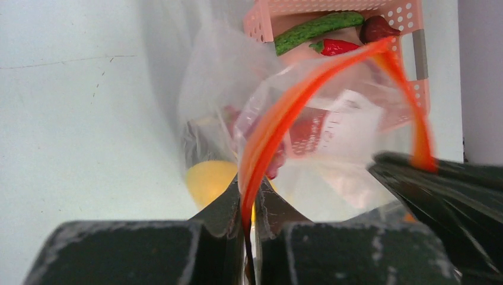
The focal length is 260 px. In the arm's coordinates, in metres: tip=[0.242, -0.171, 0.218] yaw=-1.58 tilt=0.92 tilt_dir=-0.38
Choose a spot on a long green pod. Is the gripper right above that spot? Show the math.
Long green pod: at (317, 27)
Spot straight below the gripper: (184, 152)
Offset right in the image ≈ 0.195 m
Offset up in the image ≈ 0.186 m
Image right, in the arm's axes = (cos(yaw), sin(yaw)) = (cos(-1.58), sin(-1.58)) = (-0.009, -1.000)
Image up, in the arm's axes = (-sin(yaw), cos(yaw)) = (1.000, -0.009)
Move = offset right × image right + offset up × image up = 0.195 × (-0.009, -1.000) + 0.186 × (1.000, -0.009) = (0.184, -0.197) m
New position = tip + move = (0.242, -0.171) + (0.184, -0.197) = (0.426, -0.368) m
Distance to move = √(0.184² + (-0.197)²) = 0.270 m
Lined up (within 0.02 m)? 0.270 ≥ 0.02, so no
